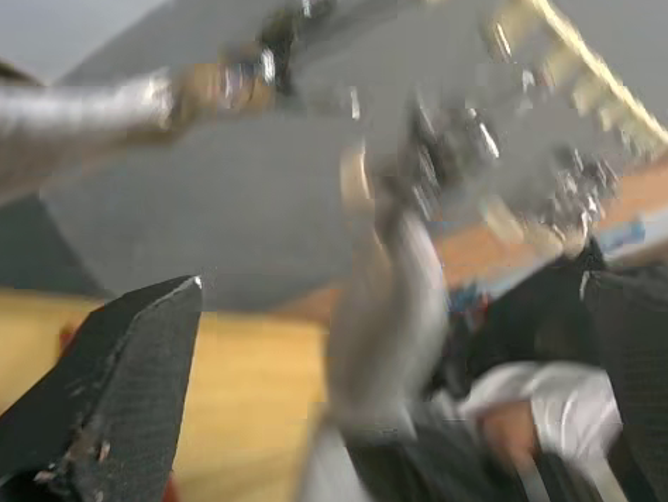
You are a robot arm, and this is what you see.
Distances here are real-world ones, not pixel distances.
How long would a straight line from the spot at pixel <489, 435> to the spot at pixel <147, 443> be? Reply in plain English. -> Going straight from the spot at pixel <489, 435> to the spot at pixel <147, 443> covers 13.4 cm.
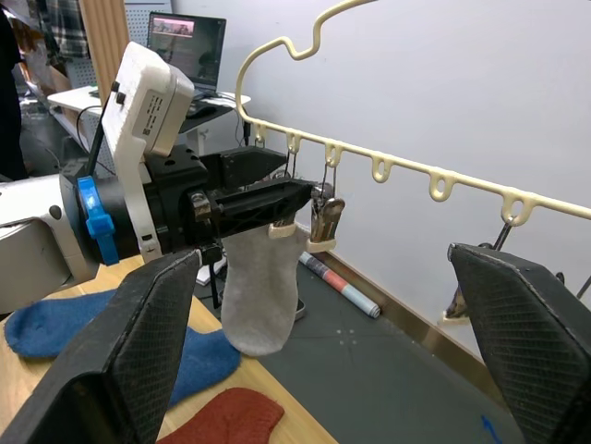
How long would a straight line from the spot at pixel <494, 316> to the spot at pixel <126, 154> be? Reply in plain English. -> Going straight from the spot at pixel <494, 316> to the spot at pixel <126, 154> covers 15.4 cm.
